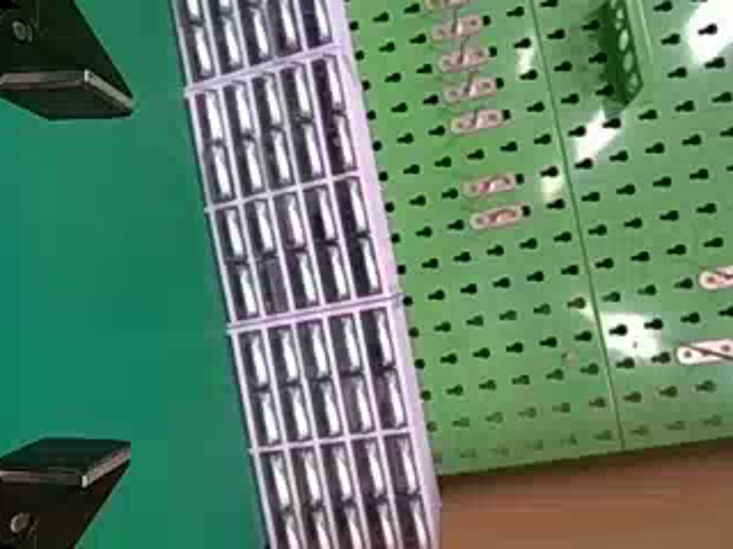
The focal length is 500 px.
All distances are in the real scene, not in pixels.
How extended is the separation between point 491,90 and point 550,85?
0.283ft

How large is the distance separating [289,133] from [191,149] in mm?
136

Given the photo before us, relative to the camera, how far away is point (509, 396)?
746mm

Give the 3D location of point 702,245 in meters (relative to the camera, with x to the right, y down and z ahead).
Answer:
(0.476, -0.040, 0.701)

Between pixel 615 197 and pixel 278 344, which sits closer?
pixel 278 344

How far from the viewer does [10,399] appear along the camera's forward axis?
32.9cm

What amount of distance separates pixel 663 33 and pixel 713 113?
0.136 meters

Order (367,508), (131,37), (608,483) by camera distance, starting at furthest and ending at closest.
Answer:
(608,483) > (367,508) > (131,37)

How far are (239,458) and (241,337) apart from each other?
0.153m

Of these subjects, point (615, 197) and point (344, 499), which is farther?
point (615, 197)

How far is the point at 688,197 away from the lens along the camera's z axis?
0.704m

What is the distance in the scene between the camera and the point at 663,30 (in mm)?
711

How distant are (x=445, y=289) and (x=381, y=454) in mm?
269

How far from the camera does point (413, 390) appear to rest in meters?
0.742

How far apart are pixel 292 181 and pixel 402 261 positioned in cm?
22.5

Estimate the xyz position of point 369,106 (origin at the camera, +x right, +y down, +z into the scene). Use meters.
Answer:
(0.005, -0.266, 0.785)

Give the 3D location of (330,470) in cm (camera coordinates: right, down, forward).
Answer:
(-4.6, 25.2, 63.1)

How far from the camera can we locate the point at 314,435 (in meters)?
0.634

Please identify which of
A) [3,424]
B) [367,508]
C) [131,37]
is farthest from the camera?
[367,508]

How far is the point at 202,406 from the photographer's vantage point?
0.562m

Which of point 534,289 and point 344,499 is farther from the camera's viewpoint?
point 534,289

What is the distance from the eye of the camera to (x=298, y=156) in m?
0.642

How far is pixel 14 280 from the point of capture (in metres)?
0.353
